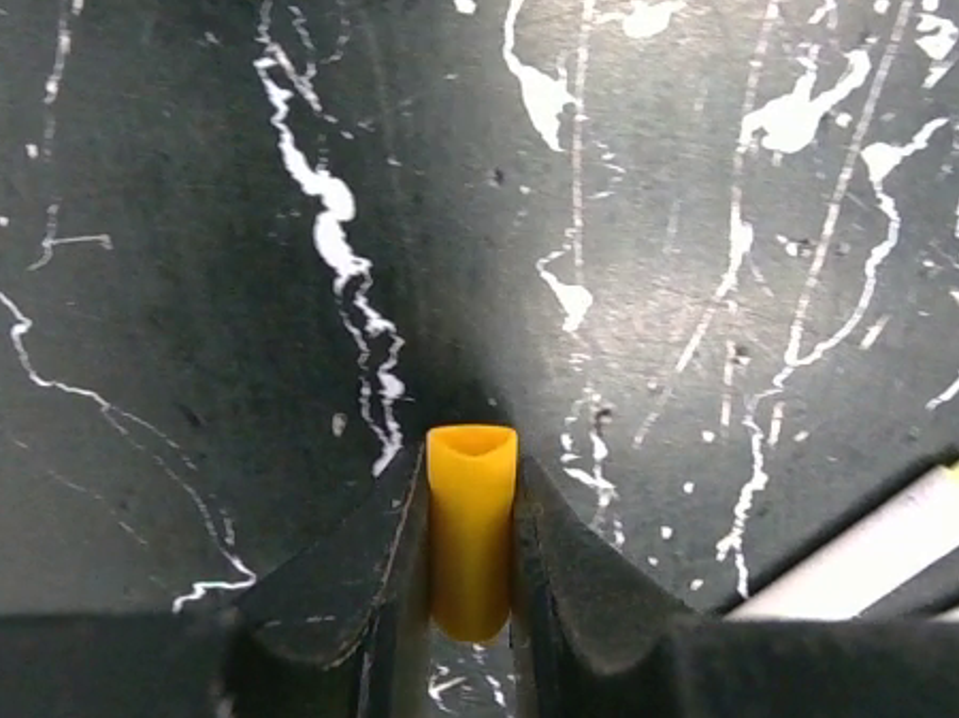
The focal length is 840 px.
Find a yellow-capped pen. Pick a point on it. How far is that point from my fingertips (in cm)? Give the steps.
Where the fingertips would meet: at (473, 463), depth ≈ 14.9 cm
Yellow-capped pen: at (472, 459), depth ≈ 11.5 cm
Forward = object depth - fingertip depth = 11.5 - 14.9 = -3.4 cm
Right of the fingertips ≈ 0.0 cm
Down from the fingertips ≈ -0.5 cm
Total distance = sqrt(forward^2 + right^2 + down^2) = sqrt((-3.4)^2 + 0.0^2 + (-0.5)^2) = 3.4 cm
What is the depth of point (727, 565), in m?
0.169
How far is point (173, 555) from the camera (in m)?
0.158
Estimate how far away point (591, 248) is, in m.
0.142
